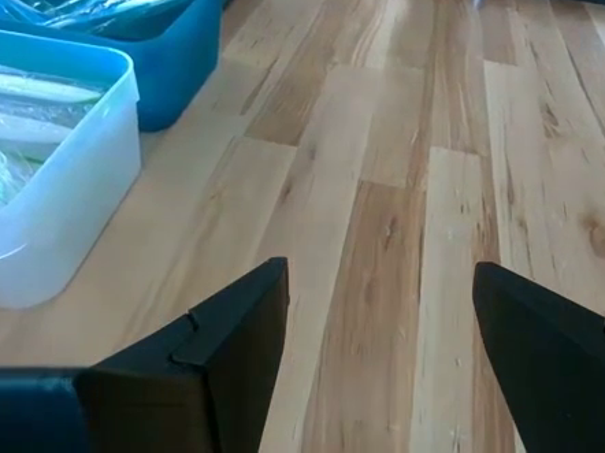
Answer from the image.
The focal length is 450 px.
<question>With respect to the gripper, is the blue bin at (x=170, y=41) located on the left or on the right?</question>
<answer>The blue bin at (x=170, y=41)? left.</answer>
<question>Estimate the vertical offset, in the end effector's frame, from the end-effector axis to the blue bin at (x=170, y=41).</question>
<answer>Move the gripper 61mm up.</answer>
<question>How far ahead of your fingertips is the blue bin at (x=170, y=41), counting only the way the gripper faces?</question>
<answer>177mm.</answer>
